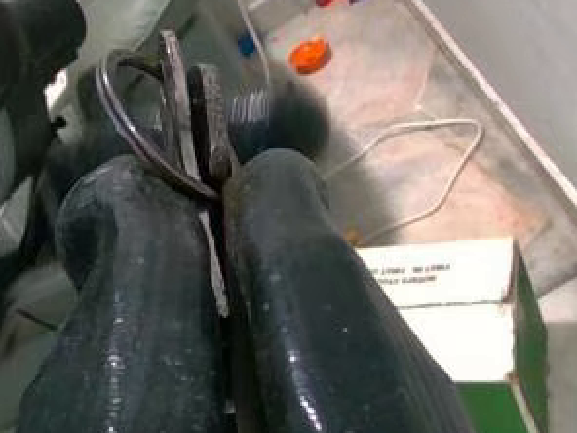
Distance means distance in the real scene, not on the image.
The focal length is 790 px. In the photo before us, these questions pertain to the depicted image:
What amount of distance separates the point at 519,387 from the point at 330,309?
0.818m

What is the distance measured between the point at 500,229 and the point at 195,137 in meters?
1.010

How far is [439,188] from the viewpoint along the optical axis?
114.9 cm

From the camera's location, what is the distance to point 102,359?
0.201 ft

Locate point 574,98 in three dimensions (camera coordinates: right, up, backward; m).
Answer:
(0.264, 0.112, -0.776)

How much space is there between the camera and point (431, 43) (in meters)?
1.330

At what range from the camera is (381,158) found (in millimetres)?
1230

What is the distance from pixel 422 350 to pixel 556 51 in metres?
0.729

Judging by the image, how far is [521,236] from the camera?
1054 mm

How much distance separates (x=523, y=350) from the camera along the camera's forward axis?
0.874m

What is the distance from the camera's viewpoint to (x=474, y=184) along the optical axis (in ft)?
3.702

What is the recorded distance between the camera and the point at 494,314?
2.849ft

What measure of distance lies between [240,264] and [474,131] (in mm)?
1143

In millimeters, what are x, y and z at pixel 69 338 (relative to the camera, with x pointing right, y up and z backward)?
(-18, -10, -65)

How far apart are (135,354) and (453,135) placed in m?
1.167

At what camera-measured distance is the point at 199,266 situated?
0.075 metres

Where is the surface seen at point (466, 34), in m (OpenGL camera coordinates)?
(0.240, 0.250, -1.105)
